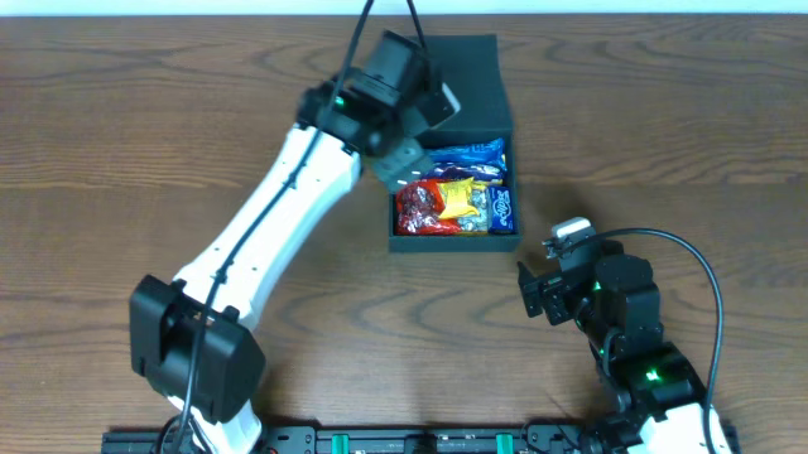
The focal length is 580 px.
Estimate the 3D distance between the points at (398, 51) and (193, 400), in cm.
36.5
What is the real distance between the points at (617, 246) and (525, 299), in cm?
13.5
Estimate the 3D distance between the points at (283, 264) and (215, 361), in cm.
10.0
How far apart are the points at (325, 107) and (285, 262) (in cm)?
14.3
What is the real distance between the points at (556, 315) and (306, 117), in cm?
41.6
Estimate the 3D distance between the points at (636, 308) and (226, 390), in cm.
39.7
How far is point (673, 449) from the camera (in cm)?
53.4
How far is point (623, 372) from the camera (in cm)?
58.6
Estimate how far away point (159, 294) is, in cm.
43.1
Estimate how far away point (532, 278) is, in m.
0.731
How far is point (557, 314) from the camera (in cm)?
73.4
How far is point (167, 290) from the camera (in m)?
0.432
